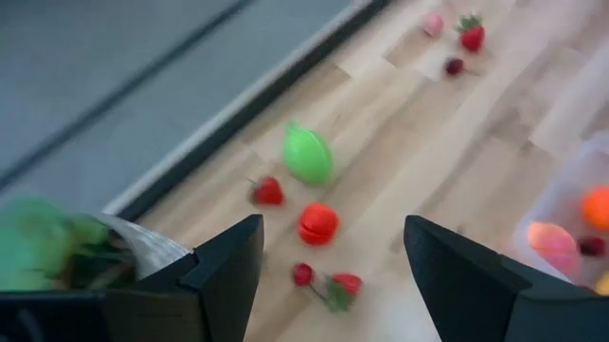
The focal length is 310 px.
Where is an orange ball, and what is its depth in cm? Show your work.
Position in the image: (318, 222)
Endpoints: (311, 244), (324, 204)
Apparent size = √((324 − 311)² + (244 − 204)²) = 42 px
Actual size ≈ 4.3 cm
Depth = focal length × actual size / apparent size = 310 × 4.3 / 42 = 31.7 cm
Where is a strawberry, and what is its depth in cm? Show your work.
Position in the image: (267, 195)
Endpoints: (251, 190), (281, 190)
Apparent size = 281 − 251 = 30 px
Actual size ≈ 3.3 cm
Depth = focal length × actual size / apparent size = 310 × 3.3 / 30 = 34.1 cm
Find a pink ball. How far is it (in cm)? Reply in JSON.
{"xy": [432, 20], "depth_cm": 43.6}
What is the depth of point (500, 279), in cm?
6.2
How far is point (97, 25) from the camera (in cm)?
170.9
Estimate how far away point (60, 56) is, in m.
1.634
